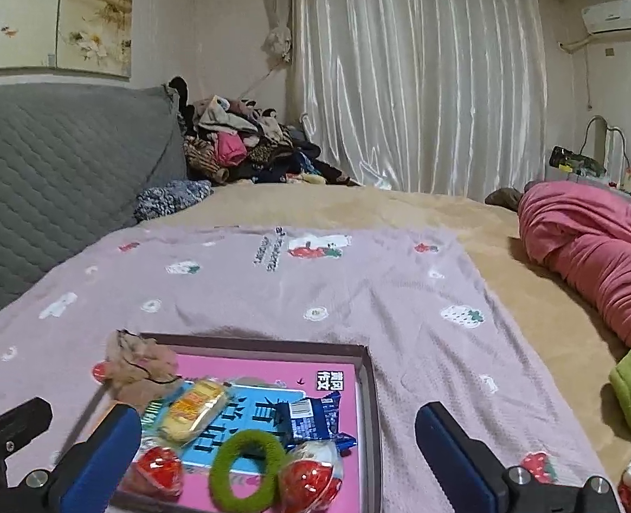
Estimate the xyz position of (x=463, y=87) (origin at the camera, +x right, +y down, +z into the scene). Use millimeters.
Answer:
(1203, -1397, 2255)

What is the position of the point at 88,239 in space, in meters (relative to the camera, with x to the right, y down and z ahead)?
(-0.710, -0.079, 0.879)

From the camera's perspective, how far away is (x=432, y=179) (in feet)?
8.261

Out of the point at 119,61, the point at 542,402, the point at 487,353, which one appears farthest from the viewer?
the point at 119,61

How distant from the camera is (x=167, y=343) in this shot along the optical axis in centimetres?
40.5

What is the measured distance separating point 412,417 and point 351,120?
234.1cm

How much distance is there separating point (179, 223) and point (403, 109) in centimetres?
197.5

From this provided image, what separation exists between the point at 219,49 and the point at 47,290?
252.2 centimetres

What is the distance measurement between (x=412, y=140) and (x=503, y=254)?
6.024 feet

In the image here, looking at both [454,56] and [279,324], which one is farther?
[454,56]

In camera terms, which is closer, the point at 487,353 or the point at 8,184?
the point at 487,353

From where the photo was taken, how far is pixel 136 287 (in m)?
0.561

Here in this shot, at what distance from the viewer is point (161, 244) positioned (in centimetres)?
77.3

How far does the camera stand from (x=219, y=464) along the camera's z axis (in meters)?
0.245

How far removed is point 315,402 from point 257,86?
2615mm

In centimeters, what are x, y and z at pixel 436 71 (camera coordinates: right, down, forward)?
(97.4, -148.4, 222.0)

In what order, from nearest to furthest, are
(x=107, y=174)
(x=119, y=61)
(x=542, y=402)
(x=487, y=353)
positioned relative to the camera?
1. (x=542, y=402)
2. (x=487, y=353)
3. (x=107, y=174)
4. (x=119, y=61)

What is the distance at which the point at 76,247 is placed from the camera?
2.699 ft

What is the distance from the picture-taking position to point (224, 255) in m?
0.712

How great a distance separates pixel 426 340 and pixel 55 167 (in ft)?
3.429

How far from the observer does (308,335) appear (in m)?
0.445

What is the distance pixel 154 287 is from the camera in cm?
56.3

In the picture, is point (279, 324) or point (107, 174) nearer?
point (279, 324)
